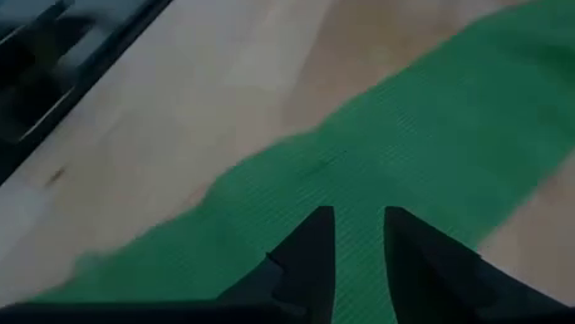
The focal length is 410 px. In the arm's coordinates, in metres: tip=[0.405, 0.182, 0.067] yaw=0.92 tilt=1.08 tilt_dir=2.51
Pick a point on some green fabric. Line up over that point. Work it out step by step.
Green fabric: at (443, 146)
Spot straight below the gripper: (352, 310)
Error right in the picture ≈ 0.050 m
Error up in the picture ≈ 0.081 m
Picture right, in the arm's axes = (cos(yaw), sin(yaw)) = (cos(0.92), sin(0.92)) = (0.606, 0.796)
Picture up, in the arm's axes = (-sin(yaw), cos(yaw)) = (-0.796, 0.606)
Move = error right × picture right + error up × picture up = 0.050 × (0.606, 0.796) + 0.081 × (-0.796, 0.606) = (-0.034, 0.089) m
Target = tip + move = (0.405, 0.182) + (-0.034, 0.089) = (0.371, 0.271) m
Distance to move = √((-0.034)² + 0.089²) = 0.095 m
Lined up already (within 0.02 m)? 0.095 ≥ 0.02, so no
